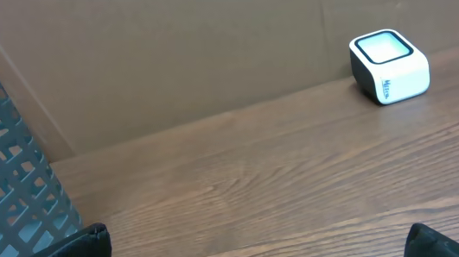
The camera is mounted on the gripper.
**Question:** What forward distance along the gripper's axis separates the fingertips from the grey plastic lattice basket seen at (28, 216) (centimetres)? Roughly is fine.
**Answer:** 14

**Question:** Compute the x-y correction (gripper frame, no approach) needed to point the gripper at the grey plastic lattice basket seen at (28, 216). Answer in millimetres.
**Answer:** left: 222 and down: 116

